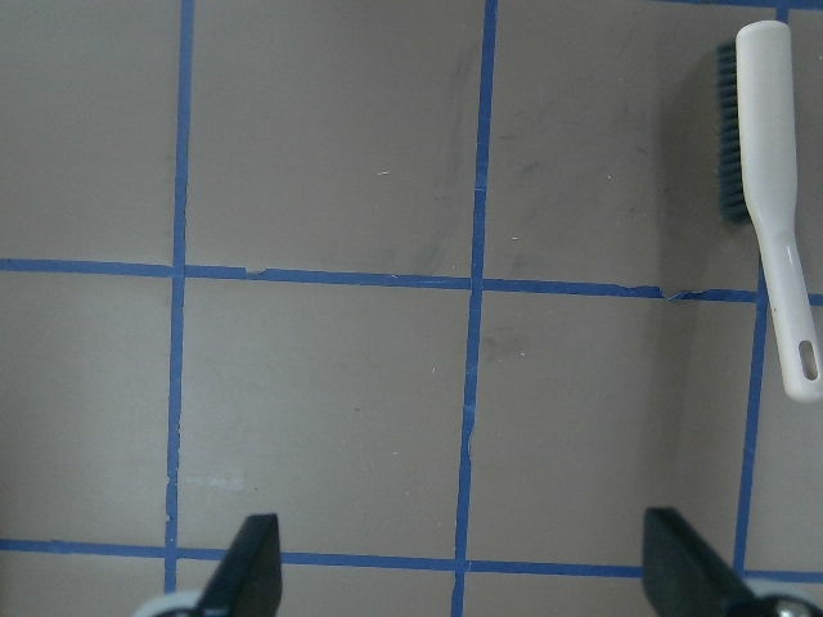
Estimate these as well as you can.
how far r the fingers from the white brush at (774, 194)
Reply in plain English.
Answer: The distance separating the white brush at (774, 194) from the fingertips is 0.399 meters.
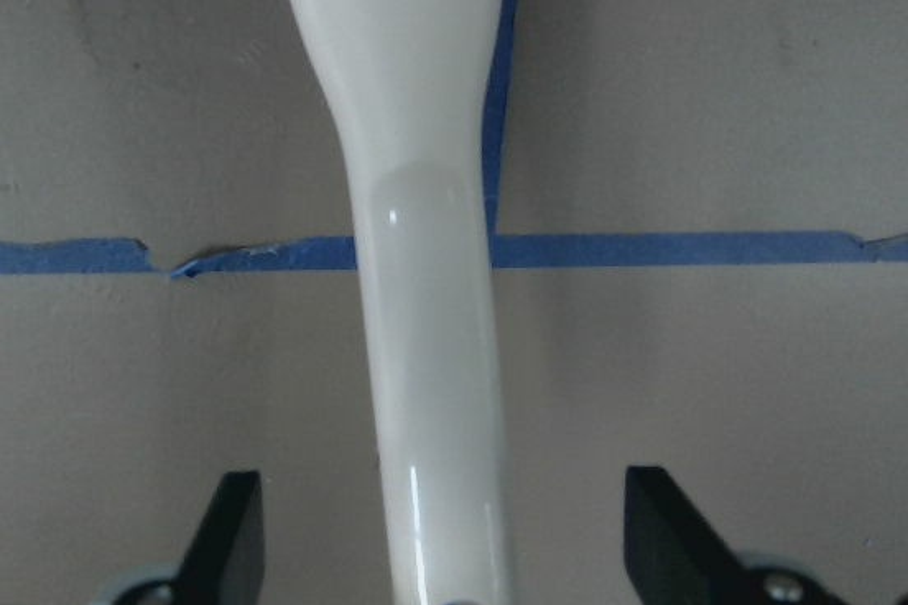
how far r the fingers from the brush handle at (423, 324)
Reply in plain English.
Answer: The distance separating the brush handle at (423, 324) from the fingertips is 0.048 meters.
